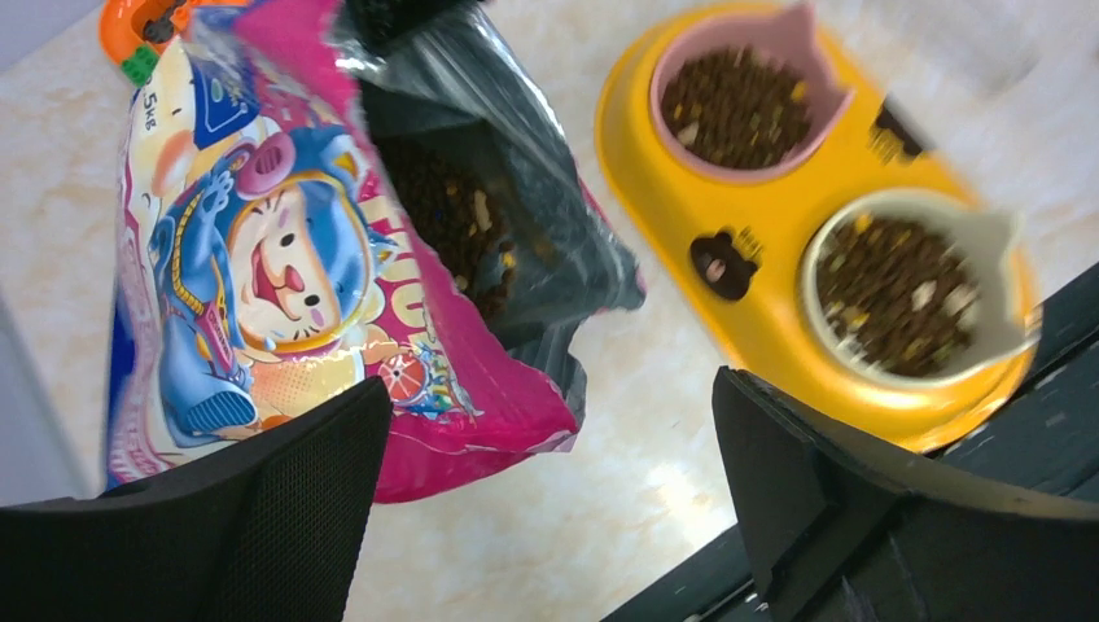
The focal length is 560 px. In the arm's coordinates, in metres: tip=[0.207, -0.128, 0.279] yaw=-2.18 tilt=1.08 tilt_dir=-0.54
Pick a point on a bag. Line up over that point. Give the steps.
Bag: pixel (279, 277)
Where the gripper would land: (608, 412)
Offset right in the picture ≈ -0.124 m
Offset up in the picture ≈ 0.049 m
Picture right, in the arm's axes = (cos(yaw), sin(yaw)) = (cos(-2.18), sin(-2.18)) = (-0.572, -0.820)
Picture up, in the arm's axes = (-sin(yaw), cos(yaw)) = (0.820, -0.572)
Move = offset right * picture right + offset up * picture up = -0.124 * (-0.572, -0.820) + 0.049 * (0.820, -0.572) = (0.111, 0.074) m
Target = tip + move = (0.207, -0.128) + (0.111, 0.074) = (0.318, -0.054) m
Length of the move = sqrt(0.111^2 + 0.074^2) = 0.133 m
Lined up before the move (within 0.02 m)? 0.133 >= 0.02, so no
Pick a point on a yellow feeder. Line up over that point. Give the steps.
Yellow feeder: pixel (635, 170)
Where the gripper would land: (608, 412)
Offset right in the picture ≈ 0.025 m
Offset up in the picture ≈ 0.174 m
Picture right, in the arm's axes = (cos(yaw), sin(yaw)) = (cos(-2.18), sin(-2.18)) = (-0.572, -0.820)
Picture up, in the arm's axes = (-sin(yaw), cos(yaw)) = (0.820, -0.572)
Move = offset right * picture right + offset up * picture up = 0.025 * (-0.572, -0.820) + 0.174 * (0.820, -0.572) = (0.128, -0.120) m
Target = tip + move = (0.207, -0.128) + (0.128, -0.120) = (0.335, -0.248) m
Length of the move = sqrt(0.128^2 + (-0.120)^2) = 0.175 m
Lined up before the move (within 0.02 m)? 0.175 >= 0.02, so no
